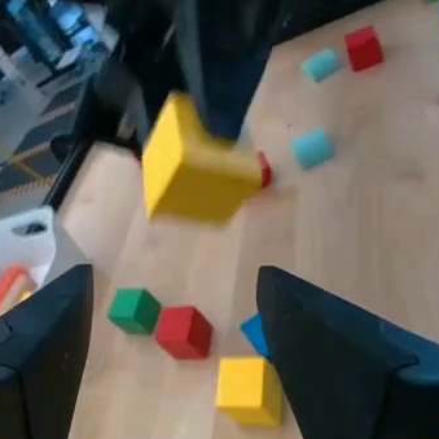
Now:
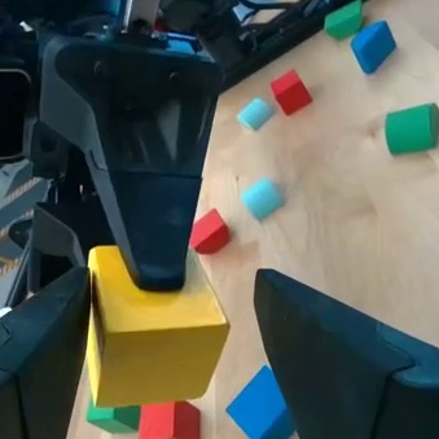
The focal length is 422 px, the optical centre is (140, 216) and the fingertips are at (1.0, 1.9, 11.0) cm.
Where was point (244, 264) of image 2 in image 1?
[280, 204]
